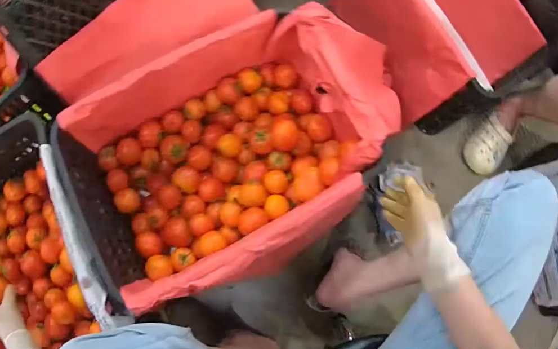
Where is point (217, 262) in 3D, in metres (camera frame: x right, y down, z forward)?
(-0.087, 0.124, 0.476)

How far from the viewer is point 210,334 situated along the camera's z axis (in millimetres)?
643

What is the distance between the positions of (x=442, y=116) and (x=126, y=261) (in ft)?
2.465

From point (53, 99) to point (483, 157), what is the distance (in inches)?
40.52

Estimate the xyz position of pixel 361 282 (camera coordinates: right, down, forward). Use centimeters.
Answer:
(14.7, 19.6, 59.6)

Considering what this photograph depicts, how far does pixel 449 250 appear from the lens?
41.0 centimetres

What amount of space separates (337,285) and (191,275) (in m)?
0.295

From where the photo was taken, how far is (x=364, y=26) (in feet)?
2.620

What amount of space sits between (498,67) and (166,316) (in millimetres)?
1053

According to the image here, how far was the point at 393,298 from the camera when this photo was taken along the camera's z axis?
2.465 feet

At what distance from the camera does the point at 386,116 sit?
2.225ft

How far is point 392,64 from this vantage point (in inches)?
30.31

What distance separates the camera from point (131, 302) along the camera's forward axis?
1.446 feet

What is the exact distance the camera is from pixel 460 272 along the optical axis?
0.391 m

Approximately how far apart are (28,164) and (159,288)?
47.6 centimetres

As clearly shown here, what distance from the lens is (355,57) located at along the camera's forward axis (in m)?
0.597

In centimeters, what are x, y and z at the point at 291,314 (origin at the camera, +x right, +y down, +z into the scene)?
(2.8, 32.7, 76.8)

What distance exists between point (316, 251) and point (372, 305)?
18.7cm
